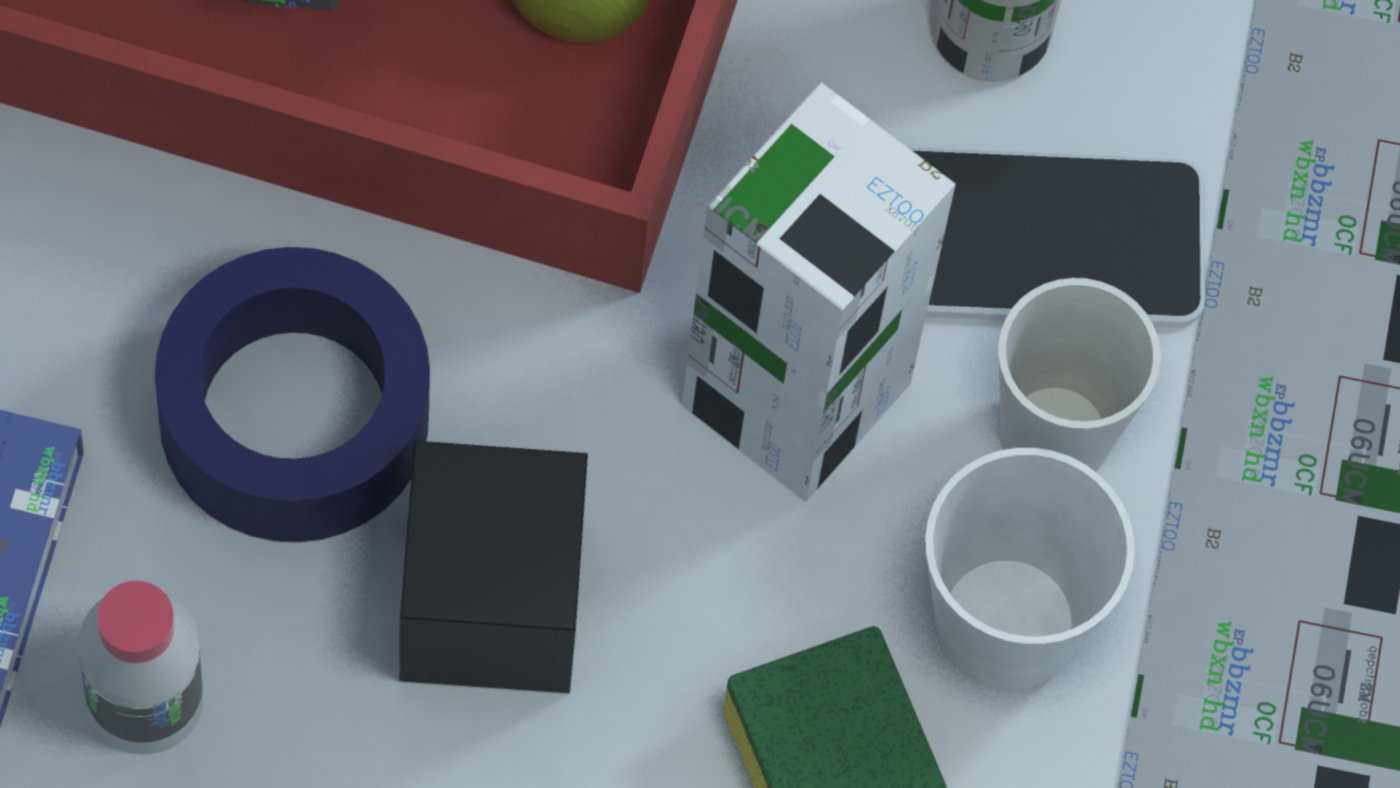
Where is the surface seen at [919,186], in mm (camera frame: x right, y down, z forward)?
(85, -81, 2235)

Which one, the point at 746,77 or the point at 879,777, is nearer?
the point at 879,777

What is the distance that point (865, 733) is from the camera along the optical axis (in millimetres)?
2326

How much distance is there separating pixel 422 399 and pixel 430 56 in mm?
183

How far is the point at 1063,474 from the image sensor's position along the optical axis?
2.33 metres

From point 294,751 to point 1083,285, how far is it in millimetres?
374

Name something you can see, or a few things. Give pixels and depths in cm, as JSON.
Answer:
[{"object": "cup", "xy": [1074, 368], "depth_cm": 240.8}, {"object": "box", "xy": [814, 290], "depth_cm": 221.9}]

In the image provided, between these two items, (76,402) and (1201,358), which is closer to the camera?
(76,402)

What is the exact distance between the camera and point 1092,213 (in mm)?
2452

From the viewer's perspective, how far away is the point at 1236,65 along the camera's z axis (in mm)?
2491

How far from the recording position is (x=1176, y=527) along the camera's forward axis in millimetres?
3396

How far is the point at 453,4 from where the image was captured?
8.135ft

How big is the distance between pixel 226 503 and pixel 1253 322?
121.1 cm

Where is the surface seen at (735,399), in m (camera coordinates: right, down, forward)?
(0.015, 0.002, 2.368)

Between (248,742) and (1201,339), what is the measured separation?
120.7 cm

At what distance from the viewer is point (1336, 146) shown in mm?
3496

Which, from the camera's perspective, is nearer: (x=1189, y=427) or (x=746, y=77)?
(x=746, y=77)

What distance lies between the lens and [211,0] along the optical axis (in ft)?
8.12
